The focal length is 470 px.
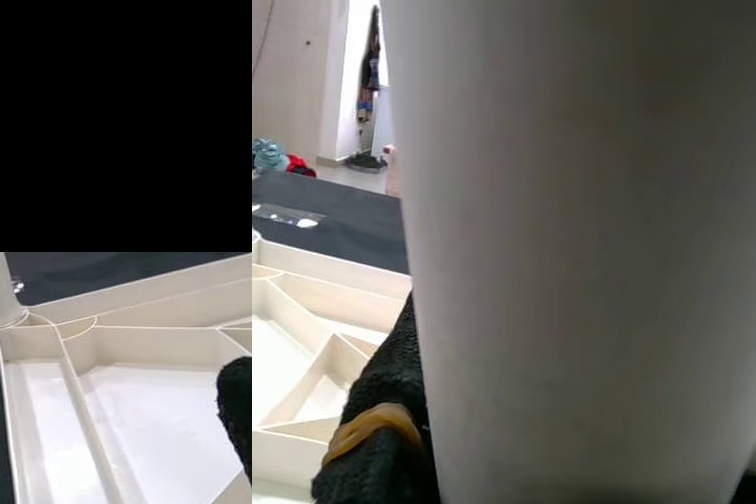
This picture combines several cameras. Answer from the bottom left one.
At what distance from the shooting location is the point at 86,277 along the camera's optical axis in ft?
1.822

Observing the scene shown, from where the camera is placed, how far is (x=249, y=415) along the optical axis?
0.095 m

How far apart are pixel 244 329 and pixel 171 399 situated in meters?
0.067

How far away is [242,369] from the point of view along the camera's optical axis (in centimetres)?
10.1

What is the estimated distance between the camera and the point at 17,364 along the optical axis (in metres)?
0.368

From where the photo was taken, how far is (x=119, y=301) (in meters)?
0.401

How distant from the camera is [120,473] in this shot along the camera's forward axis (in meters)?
0.277

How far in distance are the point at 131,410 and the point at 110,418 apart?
0.016m

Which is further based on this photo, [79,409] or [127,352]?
[127,352]

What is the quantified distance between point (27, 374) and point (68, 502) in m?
0.132

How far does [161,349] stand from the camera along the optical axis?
35.8cm

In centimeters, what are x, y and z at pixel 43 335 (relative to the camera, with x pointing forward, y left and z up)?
(36.6, 6.5, 3.3)

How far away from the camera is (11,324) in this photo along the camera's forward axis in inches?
15.06

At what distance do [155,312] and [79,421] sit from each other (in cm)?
12.8

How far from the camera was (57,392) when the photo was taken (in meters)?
0.333

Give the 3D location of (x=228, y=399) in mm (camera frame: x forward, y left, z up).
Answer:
(102, -21, -4)

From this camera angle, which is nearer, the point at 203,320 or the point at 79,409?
the point at 79,409

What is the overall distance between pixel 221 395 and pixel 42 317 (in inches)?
11.89

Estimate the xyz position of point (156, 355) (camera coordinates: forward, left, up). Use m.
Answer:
(0.361, -0.022, 0.017)

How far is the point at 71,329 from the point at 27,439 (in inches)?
4.46
